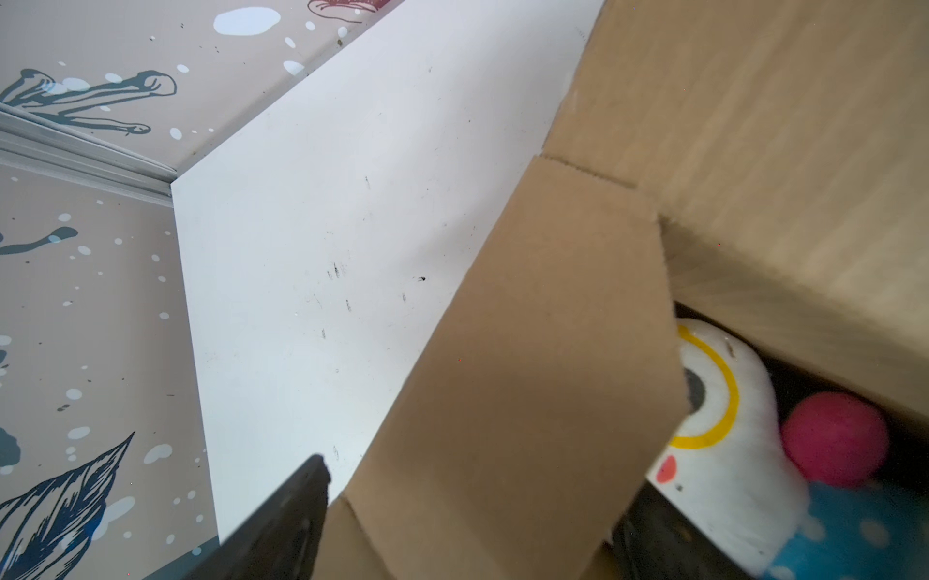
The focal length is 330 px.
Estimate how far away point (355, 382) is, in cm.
31.3
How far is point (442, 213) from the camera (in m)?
0.29
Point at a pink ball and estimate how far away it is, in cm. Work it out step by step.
Pixel: (835, 439)
Endpoints: (825, 483), (843, 393)
Size in pixels = √((843 - 825)² + (483 - 393)²) = 92 px
Actual size ≈ 3.5 cm
Distance from the camera = focal length × actual size / size in pixels = 330 × 3.5 / 92 = 12.6 cm
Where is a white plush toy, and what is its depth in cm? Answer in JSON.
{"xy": [724, 417], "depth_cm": 13.9}
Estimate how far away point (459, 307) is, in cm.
10.4
